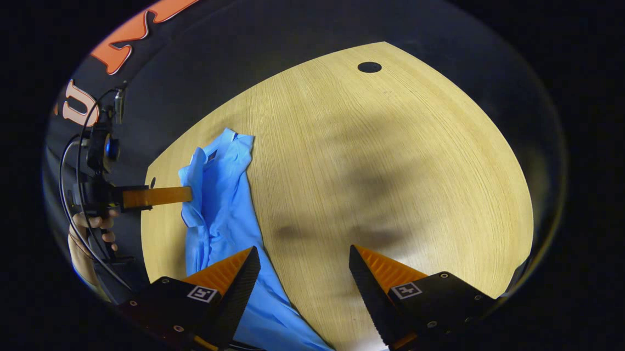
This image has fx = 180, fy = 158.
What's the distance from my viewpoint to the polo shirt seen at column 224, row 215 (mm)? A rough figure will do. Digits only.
275
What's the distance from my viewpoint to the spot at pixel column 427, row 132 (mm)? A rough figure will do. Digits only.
218
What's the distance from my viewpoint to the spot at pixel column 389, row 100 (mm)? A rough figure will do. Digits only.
262
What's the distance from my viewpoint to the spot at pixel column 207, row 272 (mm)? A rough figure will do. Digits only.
87
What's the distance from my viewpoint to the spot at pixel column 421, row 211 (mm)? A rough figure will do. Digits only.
186
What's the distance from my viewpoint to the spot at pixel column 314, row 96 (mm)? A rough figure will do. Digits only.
327
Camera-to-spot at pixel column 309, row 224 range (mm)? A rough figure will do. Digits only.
230
